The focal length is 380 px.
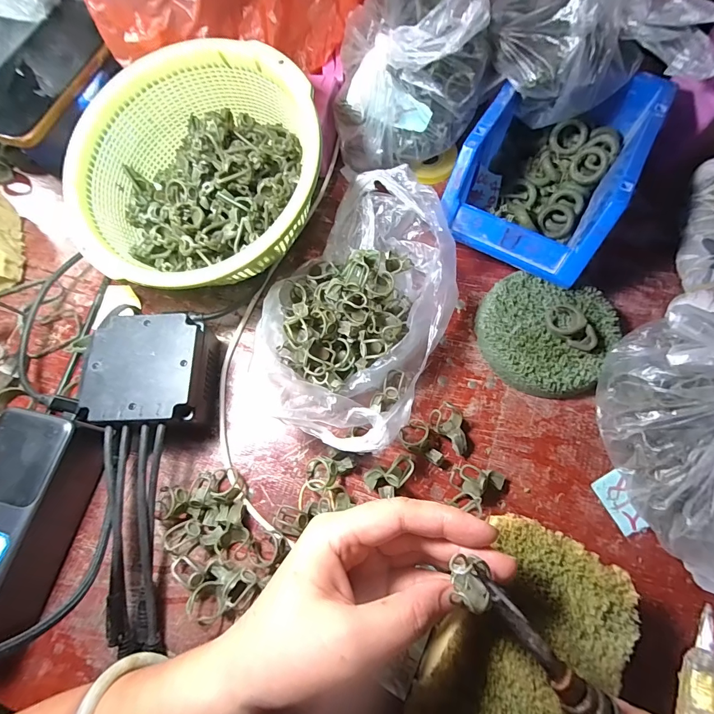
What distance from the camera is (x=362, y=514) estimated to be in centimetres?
19.3

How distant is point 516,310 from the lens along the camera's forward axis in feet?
0.981

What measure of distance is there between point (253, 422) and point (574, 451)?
0.903ft

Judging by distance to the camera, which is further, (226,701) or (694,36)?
(694,36)

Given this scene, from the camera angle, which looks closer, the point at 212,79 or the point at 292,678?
the point at 292,678

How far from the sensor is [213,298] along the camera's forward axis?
343 millimetres

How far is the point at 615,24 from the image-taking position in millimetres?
271

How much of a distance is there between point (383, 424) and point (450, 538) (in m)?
0.081

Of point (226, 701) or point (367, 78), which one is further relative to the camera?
point (367, 78)

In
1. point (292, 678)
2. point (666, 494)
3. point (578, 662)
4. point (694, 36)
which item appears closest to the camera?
point (292, 678)

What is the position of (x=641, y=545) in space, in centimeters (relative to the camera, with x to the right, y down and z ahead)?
(19.5, 12.9, 26.2)

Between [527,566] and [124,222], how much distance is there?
0.395 m

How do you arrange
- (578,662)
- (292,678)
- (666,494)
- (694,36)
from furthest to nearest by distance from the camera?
(694,36) > (666,494) > (578,662) > (292,678)

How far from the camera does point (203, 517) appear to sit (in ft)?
0.882

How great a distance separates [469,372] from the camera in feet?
1.007

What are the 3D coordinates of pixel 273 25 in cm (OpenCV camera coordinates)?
(-7.3, -28.8, 33.2)

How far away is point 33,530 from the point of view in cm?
23.8

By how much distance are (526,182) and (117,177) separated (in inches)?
14.27

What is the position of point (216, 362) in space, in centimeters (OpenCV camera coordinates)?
(-11.3, 0.5, 30.6)

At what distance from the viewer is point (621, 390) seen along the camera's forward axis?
0.865 feet

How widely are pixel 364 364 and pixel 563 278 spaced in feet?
0.557

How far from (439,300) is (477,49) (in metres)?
0.199

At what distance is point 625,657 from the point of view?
206 mm
